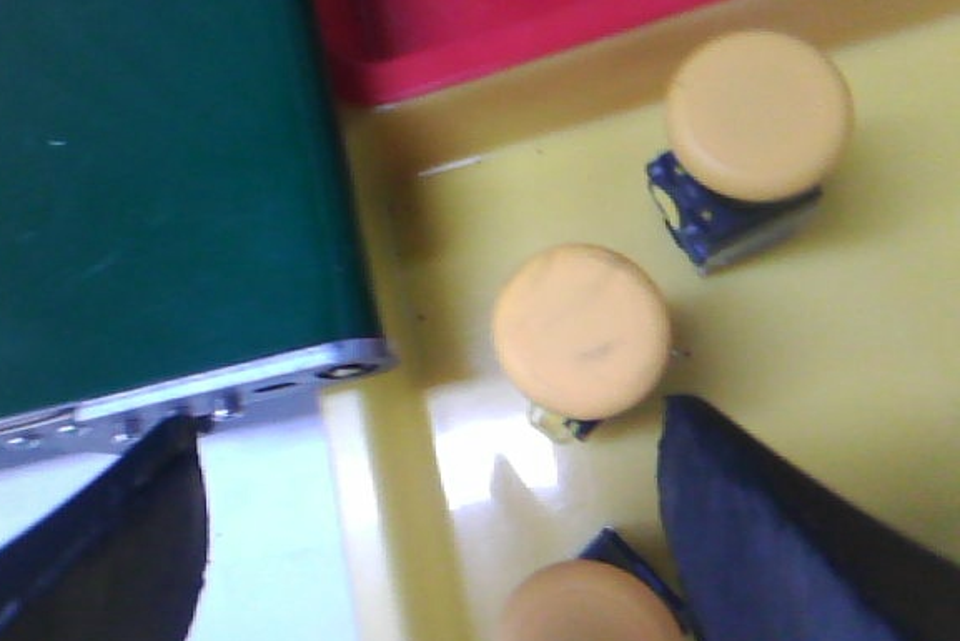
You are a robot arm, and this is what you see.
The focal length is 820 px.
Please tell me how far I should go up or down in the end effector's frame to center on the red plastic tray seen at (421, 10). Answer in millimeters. The up/down offset of the red plastic tray seen at (421, 10) from the tool axis, in the gripper frame, is 47 mm up.
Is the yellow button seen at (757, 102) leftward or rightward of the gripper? For alignment with the yellow button seen at (757, 102), the direction of travel is right.
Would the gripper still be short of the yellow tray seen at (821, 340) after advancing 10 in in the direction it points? No.
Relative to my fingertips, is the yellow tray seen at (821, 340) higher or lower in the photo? In the photo, the yellow tray seen at (821, 340) appears higher than the fingertips.
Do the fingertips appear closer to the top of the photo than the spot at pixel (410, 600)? Yes.
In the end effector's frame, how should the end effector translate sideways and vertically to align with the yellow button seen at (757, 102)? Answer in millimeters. In the gripper's frame, pointing the fingers straight at the yellow button seen at (757, 102) calls for a shift of 71 mm to the right and 37 mm up.
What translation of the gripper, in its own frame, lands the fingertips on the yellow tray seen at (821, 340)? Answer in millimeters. The hand-frame displacement from the fingertips to the yellow tray seen at (821, 340) is 111 mm to the right, 38 mm down and 117 mm forward.
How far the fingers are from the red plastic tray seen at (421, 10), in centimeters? The distance separating the red plastic tray seen at (421, 10) from the fingertips is 21.1 cm.
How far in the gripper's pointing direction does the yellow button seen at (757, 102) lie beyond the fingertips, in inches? The yellow button seen at (757, 102) lies ahead of the gripper tips, along the gripper axis, by 3.3 in.
